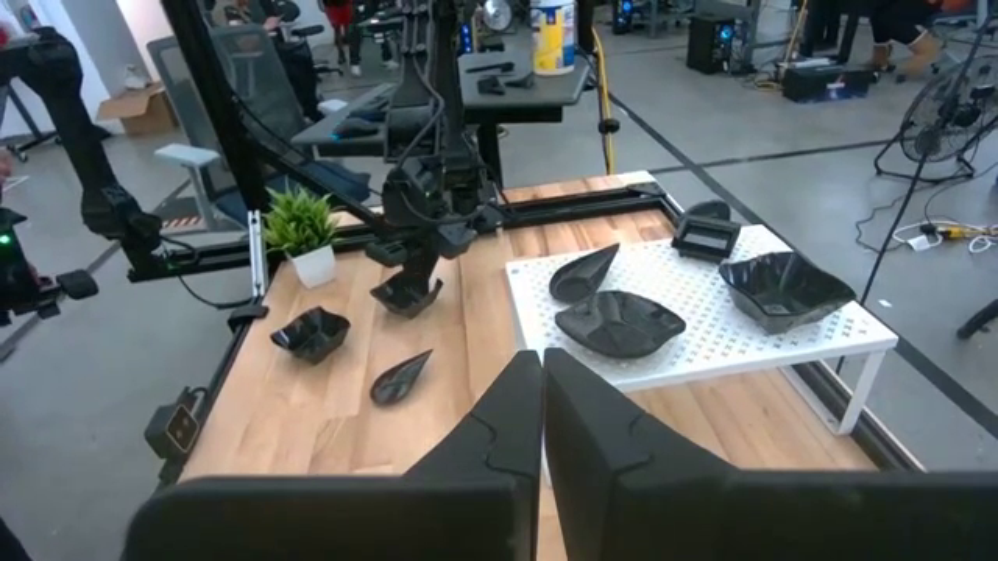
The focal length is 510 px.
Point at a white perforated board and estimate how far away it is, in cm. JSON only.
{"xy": [722, 348], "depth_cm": 44.6}
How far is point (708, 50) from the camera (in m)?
4.734
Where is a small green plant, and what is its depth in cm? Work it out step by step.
Location: (300, 225)
Edges: (265, 219), (335, 226)
Size in pixels = sqrt((335 - 265)^2 + (226 - 219)^2) = 70 px
Physical size ≈ 10.5 cm
Depth = focal length * physical size / size in pixels = 510 * 10.5 / 70 = 76.5 cm
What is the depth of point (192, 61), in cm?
72.6
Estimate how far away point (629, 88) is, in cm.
460.3
